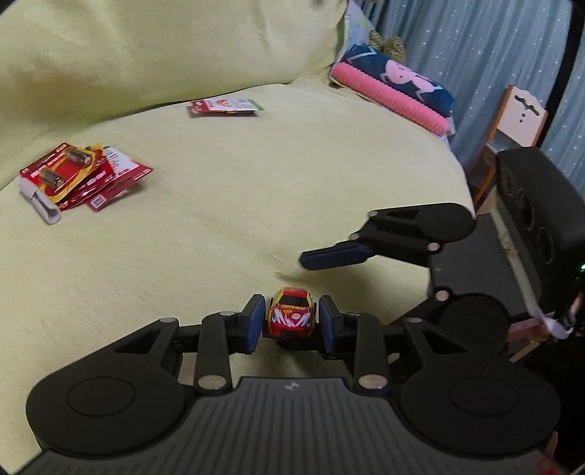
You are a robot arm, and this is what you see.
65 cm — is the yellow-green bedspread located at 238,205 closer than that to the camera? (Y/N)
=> Y
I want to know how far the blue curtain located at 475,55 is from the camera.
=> It's roughly 123.1 cm from the lens.
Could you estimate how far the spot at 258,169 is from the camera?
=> The depth is 32.1 cm.
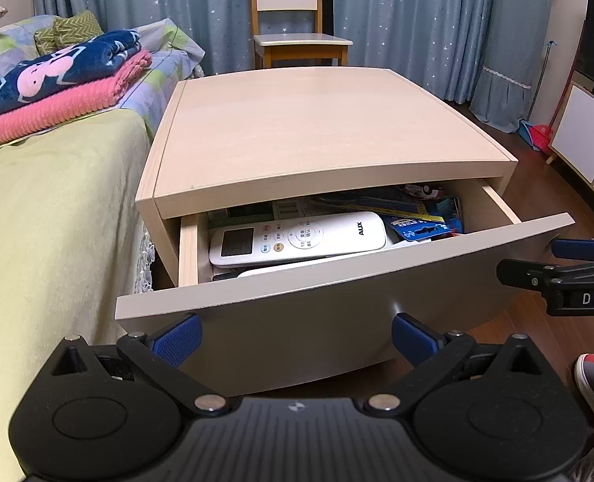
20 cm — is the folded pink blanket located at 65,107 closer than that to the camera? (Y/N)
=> N
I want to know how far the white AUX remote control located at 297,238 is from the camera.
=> It's roughly 26.6 cm from the lens.
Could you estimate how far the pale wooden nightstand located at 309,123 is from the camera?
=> The depth is 29.1 cm.
